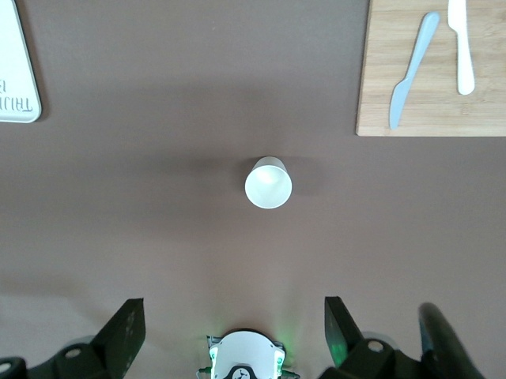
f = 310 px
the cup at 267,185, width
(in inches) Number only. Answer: 3.1
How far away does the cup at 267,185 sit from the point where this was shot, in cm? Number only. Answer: 51.1
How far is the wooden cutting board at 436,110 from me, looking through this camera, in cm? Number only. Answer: 50.1
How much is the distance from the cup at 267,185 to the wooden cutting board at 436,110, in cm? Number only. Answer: 30.6
